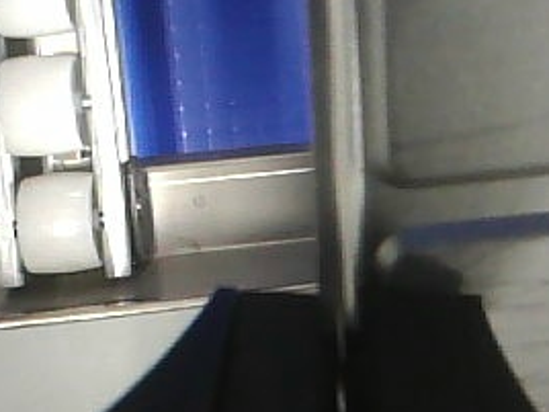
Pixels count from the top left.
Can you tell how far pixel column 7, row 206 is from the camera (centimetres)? 30.4
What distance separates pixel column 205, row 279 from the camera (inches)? 12.0
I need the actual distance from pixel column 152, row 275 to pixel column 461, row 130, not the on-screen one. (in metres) 0.207
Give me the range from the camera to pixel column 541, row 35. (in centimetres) 11.4
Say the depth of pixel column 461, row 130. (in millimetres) 117
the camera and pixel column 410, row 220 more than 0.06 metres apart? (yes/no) yes
